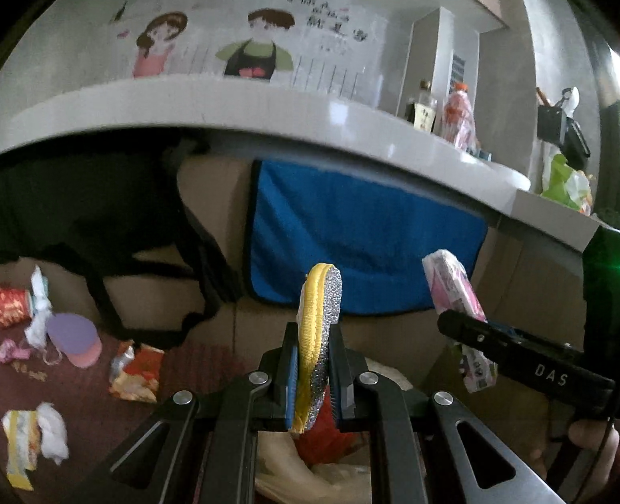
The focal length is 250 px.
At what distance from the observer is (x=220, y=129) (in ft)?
0.73

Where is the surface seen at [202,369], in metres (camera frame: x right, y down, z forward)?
(-0.140, 0.151, 0.270)

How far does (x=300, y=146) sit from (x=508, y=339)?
9.99 inches

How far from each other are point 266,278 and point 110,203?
0.678ft

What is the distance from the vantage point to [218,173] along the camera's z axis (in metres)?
0.24

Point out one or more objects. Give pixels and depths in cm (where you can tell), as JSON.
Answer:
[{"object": "grey counter", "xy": [271, 111], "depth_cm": 20.3}, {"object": "pack", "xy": [451, 283], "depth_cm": 15.4}, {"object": "purple round lid", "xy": [73, 339]}, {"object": "snack wrapper", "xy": [135, 371], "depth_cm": 21.8}, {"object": "red can", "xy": [11, 307]}, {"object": "blue cloth", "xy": [367, 243], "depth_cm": 28.9}]

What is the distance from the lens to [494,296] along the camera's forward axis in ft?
1.13

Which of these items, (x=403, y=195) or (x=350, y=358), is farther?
(x=403, y=195)

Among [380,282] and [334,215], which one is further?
[380,282]

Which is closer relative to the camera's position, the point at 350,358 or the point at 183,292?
the point at 350,358

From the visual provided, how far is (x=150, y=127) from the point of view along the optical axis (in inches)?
7.74

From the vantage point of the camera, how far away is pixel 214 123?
7.76 inches

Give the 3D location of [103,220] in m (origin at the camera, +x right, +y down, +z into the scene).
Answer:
(-0.235, -0.040, 0.205)

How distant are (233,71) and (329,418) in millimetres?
930

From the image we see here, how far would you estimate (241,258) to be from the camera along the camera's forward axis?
0.28 m

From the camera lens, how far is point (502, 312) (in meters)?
0.32

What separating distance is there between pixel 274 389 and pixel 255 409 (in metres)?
0.01

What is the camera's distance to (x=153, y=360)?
248mm
